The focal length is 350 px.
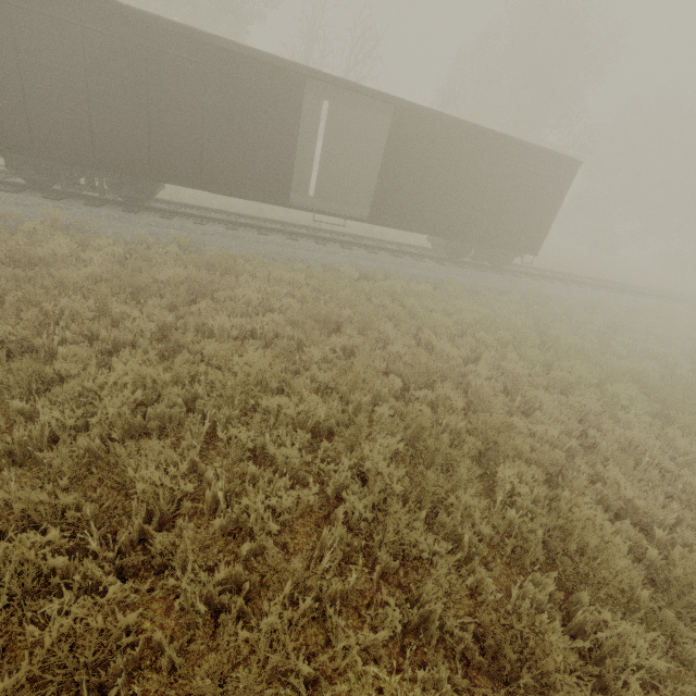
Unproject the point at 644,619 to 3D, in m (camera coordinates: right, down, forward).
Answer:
(3.09, 2.83, 3.63)

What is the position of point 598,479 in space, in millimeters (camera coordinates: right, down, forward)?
(3990, 2086, 5539)

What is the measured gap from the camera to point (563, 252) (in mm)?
33812

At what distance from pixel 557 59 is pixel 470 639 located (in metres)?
34.2

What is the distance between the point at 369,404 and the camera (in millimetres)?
5715

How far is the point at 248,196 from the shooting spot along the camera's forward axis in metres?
10.7

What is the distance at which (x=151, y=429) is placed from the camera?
430cm

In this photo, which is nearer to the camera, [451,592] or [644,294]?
[451,592]

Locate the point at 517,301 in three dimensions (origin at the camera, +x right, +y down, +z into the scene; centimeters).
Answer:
(673, -184, 1384)

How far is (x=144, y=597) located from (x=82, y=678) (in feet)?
2.65

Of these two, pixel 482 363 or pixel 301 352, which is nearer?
pixel 301 352

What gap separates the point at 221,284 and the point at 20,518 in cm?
609

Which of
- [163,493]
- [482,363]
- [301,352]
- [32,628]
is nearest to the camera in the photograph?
[32,628]

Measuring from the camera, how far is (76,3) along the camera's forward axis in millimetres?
7863

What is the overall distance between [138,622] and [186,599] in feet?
1.30

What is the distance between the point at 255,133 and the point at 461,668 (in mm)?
11913

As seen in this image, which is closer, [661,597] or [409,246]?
[661,597]

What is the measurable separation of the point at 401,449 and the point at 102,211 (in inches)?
439

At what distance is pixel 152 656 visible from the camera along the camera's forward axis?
2.63 metres

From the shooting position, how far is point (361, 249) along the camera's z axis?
13.6 meters

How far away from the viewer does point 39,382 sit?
4.40 meters

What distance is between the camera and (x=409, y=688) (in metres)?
2.80

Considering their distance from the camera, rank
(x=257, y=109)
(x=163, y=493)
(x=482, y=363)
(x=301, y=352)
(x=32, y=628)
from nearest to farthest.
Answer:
(x=32, y=628)
(x=163, y=493)
(x=301, y=352)
(x=482, y=363)
(x=257, y=109)
